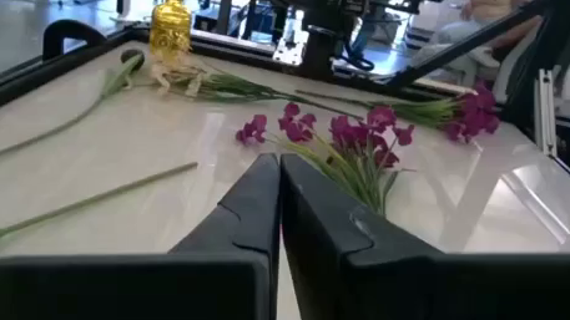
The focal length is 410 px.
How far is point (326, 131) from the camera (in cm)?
55.3
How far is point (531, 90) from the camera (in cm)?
69.9
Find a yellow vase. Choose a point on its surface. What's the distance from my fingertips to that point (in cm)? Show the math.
Where the fingertips would meet: pixel (278, 173), depth: about 11.0 cm
Yellow vase: pixel (169, 41), depth: about 66.5 cm
Forward = object depth - fingertip depth = 66.5 - 11.0 = 55.5 cm
Right of the fingertips: about -12.8 cm
Down from the fingertips: about -12.0 cm
Total distance = sqrt(forward^2 + right^2 + down^2) = sqrt(55.5^2 + (-12.8)^2 + (-12.0)^2) = 58.2 cm
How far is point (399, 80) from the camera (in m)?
0.740
